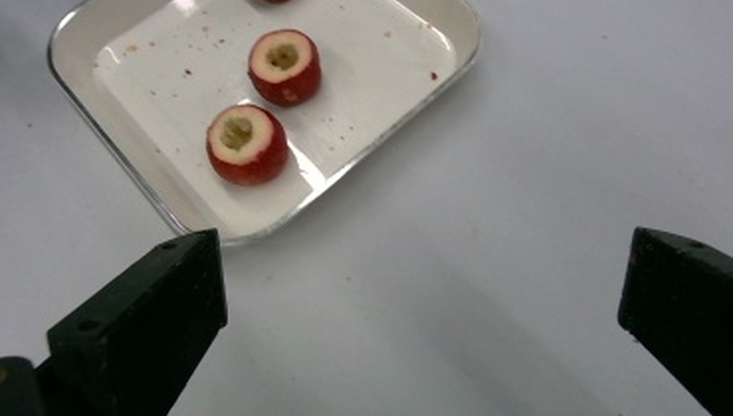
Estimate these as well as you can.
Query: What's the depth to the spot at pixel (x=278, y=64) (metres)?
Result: 0.183 m.
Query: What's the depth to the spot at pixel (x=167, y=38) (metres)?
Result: 0.211 m.
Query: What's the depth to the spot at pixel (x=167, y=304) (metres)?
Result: 0.072 m.
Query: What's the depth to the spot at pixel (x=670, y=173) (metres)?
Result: 0.166 m.
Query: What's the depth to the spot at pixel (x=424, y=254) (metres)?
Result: 0.162 m.
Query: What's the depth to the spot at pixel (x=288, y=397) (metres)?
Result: 0.146 m.
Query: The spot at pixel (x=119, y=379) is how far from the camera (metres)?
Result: 0.061 m.
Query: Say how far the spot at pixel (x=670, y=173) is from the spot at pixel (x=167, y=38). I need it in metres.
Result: 0.231 m.
